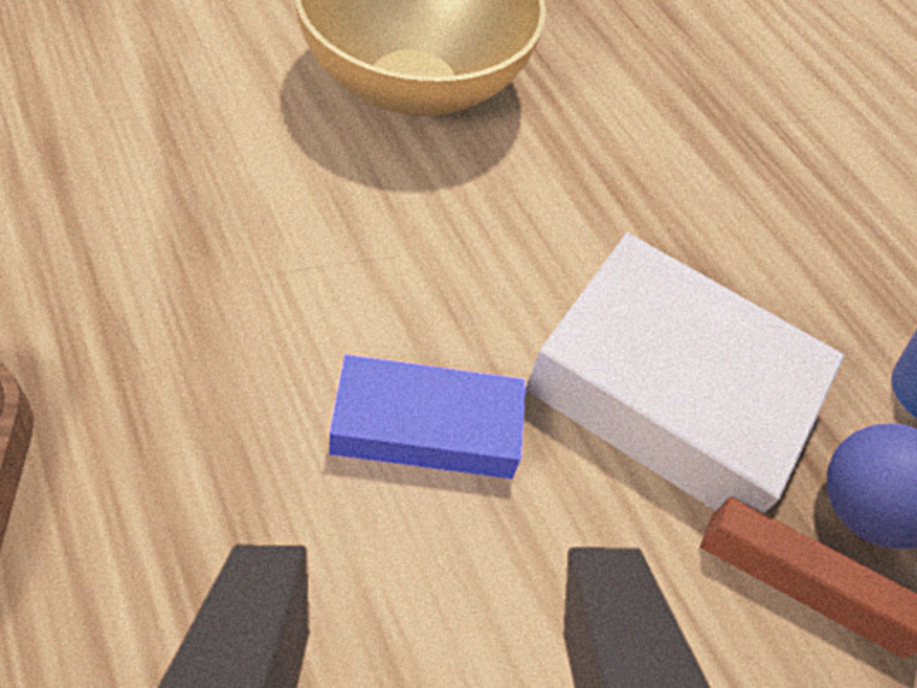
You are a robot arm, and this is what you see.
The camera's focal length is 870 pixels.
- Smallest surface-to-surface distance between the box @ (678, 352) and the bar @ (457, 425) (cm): 0.5
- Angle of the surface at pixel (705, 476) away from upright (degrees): 0
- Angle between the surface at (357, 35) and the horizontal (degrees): 41
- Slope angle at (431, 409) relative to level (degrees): 0
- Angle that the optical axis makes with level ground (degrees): 57
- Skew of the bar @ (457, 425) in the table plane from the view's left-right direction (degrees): 5
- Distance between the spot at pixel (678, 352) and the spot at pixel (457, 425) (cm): 7.9
